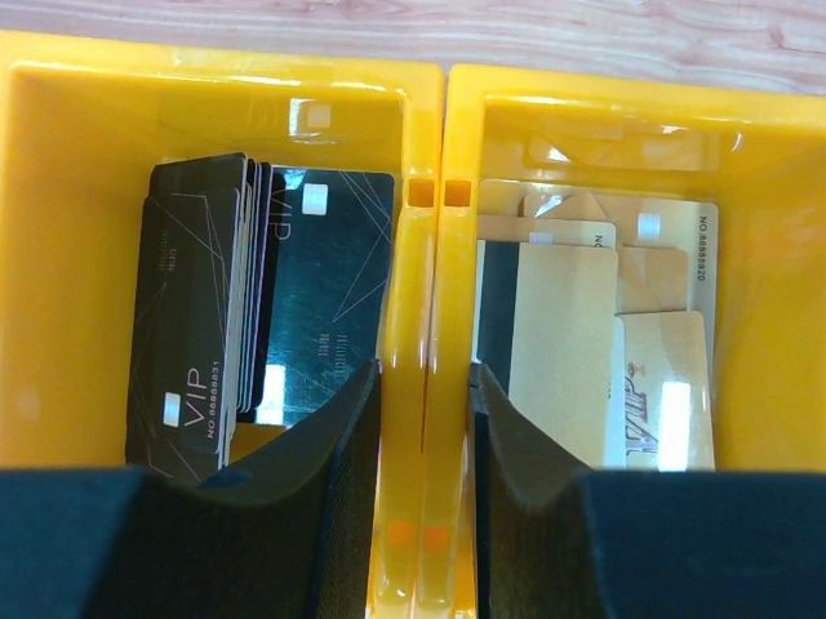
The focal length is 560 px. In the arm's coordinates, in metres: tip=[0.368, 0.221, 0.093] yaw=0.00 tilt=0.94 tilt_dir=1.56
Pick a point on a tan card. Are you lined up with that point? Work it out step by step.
Tan card: pixel (666, 387)
Going straight down, the gripper lands at: (428, 379)
Error right in the picture ≈ 0.084 m
Error up in the picture ≈ -0.006 m
Picture right, in the arm's axes = (cos(yaw), sin(yaw)) = (cos(0.00), sin(0.00)) = (1.000, 0.000)
Picture up, in the arm's axes = (-sin(yaw), cos(yaw)) = (0.000, 1.000)
Move = error right × picture right + error up × picture up = 0.084 × (1.000, 0.000) + (-0.006) × (0.000, 1.000) = (0.084, -0.006) m
Target = tip + move = (0.368, 0.221) + (0.084, -0.006) = (0.452, 0.215) m
Length of the move = √(0.084² + (-0.006)²) = 0.084 m
Lined up (within 0.02 m)? 0.084 ≥ 0.02, so no
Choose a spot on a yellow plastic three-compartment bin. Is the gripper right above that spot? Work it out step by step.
Yellow plastic three-compartment bin: pixel (776, 155)
Going straight down, the gripper lands at: (428, 379)
Error right in the picture ≈ 0.104 m
Error up in the picture ≈ 0.066 m
Picture right, in the arm's axes = (cos(yaw), sin(yaw)) = (cos(0.00), sin(0.00)) = (1.000, 0.000)
Picture up, in the arm's axes = (-sin(yaw), cos(yaw)) = (0.000, 1.000)
Move = error right × picture right + error up × picture up = 0.104 × (1.000, 0.000) + 0.066 × (0.000, 1.000) = (0.104, 0.066) m
Target = tip + move = (0.368, 0.221) + (0.104, 0.066) = (0.472, 0.287) m
Length of the move = √(0.104² + 0.066²) = 0.123 m
Lined up (within 0.02 m)? 0.123 ≥ 0.02, so no
